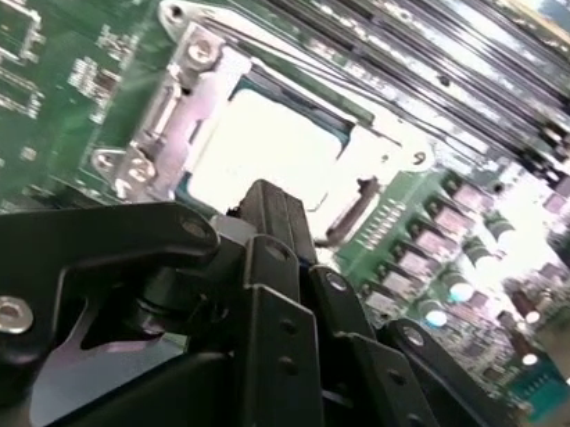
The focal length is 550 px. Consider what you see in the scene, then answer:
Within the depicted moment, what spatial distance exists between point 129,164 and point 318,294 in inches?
3.85

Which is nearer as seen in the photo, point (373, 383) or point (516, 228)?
point (373, 383)

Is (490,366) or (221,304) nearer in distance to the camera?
(221,304)

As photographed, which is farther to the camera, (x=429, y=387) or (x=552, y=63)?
(x=552, y=63)

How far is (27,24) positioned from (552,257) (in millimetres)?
206

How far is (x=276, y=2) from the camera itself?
0.560 ft

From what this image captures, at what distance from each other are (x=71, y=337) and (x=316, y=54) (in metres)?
0.12

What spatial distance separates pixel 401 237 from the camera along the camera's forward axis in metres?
0.21

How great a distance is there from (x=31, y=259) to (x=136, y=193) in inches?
4.51

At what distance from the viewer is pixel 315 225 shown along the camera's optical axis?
20.2 cm

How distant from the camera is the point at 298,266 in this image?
0.12 m

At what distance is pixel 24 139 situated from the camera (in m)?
0.19

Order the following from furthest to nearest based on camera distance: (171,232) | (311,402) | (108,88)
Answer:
(108,88) → (171,232) → (311,402)

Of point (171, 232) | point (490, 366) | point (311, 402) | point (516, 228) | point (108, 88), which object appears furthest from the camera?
point (490, 366)

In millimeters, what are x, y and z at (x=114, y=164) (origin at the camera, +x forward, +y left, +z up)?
(194, 61, 18)

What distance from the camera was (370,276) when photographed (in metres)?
0.22

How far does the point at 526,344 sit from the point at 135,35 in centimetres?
19.2

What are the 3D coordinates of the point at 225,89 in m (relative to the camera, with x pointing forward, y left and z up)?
(0.177, 0.019, 0.039)

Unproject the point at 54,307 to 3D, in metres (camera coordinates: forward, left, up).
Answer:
(0.075, 0.033, -0.013)

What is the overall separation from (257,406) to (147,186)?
0.437 feet

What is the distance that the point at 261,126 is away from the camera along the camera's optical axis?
0.18 m

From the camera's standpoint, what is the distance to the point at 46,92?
18.2 centimetres

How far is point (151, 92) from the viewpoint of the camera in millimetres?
183
